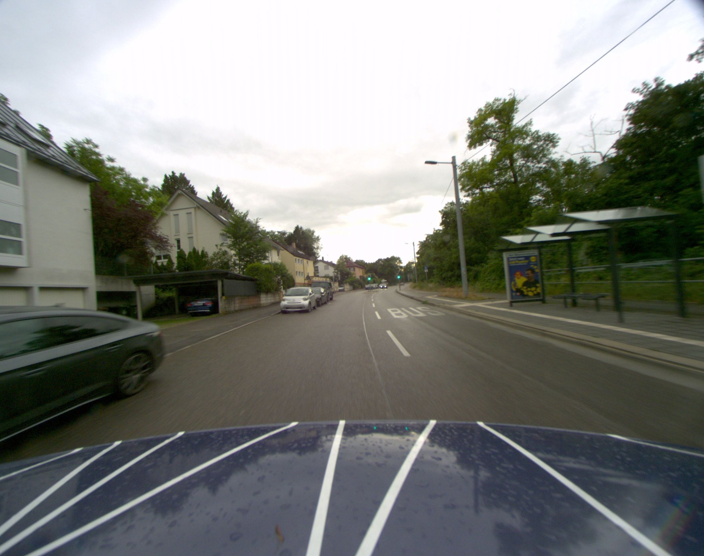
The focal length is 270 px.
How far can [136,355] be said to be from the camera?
13.1 feet

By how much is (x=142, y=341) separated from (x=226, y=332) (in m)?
5.92

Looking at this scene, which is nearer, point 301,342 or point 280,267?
point 301,342

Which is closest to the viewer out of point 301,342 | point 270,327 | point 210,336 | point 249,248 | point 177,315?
point 301,342

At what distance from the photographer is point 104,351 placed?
3459 mm

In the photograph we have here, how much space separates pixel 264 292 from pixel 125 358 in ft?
57.8

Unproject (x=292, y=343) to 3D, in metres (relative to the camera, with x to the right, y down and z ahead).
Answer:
(-1.78, 1.94, 7.87)

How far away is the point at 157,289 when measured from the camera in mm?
19524

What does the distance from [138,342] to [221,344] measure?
4078mm

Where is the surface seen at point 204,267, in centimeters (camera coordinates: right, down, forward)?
(-1422, -103, 2534)

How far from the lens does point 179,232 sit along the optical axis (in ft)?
98.4

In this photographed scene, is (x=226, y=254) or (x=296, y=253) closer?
(x=226, y=254)

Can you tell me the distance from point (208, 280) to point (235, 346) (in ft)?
33.2

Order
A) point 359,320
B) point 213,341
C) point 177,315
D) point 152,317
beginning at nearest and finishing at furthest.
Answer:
point 152,317, point 213,341, point 359,320, point 177,315

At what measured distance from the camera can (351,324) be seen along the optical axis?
10910 mm

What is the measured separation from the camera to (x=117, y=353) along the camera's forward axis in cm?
357

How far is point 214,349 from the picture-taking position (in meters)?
7.36

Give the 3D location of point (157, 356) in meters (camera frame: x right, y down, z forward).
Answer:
(-3.34, 1.35, 4.46)

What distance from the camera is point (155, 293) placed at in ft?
63.2

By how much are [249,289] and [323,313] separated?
7.05m

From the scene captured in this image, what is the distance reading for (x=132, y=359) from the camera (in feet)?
12.6

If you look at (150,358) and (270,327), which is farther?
(270,327)

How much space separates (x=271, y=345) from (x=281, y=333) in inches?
73.9
